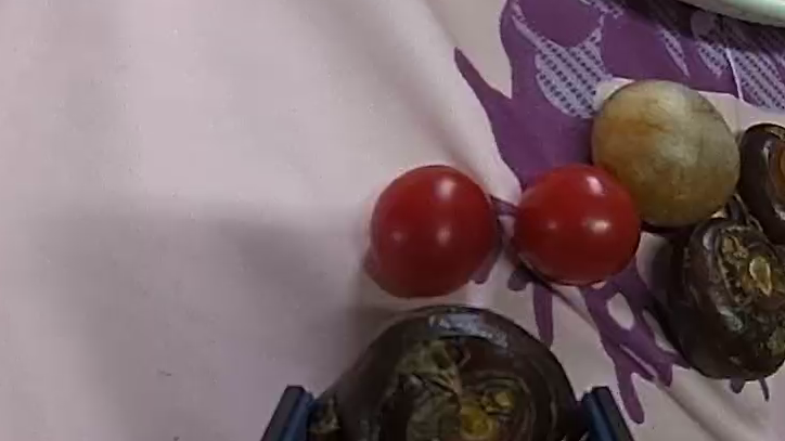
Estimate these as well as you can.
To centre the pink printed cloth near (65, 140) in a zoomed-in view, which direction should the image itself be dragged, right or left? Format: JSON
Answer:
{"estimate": "right"}
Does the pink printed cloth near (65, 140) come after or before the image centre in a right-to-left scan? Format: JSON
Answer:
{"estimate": "after"}
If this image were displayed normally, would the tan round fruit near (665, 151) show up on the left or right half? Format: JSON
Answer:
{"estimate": "right"}
